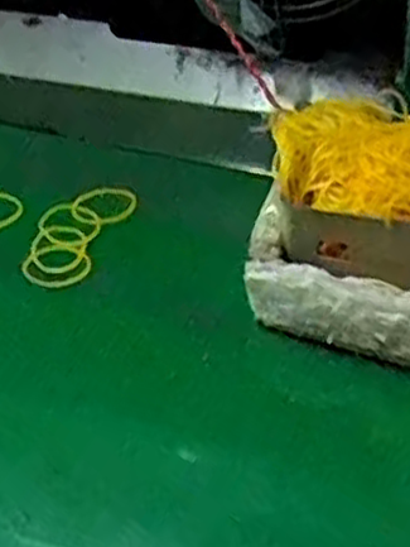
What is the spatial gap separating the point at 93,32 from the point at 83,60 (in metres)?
0.023

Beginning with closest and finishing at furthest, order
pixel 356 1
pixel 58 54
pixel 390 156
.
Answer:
1. pixel 390 156
2. pixel 356 1
3. pixel 58 54

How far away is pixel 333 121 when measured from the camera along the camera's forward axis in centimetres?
53.6

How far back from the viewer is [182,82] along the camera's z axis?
25.59 inches

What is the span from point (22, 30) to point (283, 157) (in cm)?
27.9

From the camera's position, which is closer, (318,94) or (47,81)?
(318,94)

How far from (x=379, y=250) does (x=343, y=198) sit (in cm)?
3.5

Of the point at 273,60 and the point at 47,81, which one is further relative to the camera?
the point at 47,81

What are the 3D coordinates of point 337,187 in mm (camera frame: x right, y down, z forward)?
(75, -49, 509)

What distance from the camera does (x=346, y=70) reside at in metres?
0.597

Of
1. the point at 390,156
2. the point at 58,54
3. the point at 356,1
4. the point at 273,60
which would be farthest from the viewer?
the point at 58,54

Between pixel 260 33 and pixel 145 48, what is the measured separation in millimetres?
101

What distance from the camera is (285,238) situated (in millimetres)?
524

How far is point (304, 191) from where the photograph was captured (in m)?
0.518

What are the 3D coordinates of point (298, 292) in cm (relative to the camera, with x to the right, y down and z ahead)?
(5.2, 1.0, 50.6)

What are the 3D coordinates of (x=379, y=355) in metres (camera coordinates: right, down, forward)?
(0.098, 0.046, 0.511)

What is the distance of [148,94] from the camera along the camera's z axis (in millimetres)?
666

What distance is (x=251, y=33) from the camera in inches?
23.37

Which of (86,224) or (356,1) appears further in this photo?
(86,224)

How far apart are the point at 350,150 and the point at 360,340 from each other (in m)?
0.108

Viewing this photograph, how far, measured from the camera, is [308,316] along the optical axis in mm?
516

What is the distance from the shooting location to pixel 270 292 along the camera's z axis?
0.519 meters

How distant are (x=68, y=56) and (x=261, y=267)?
0.272 m
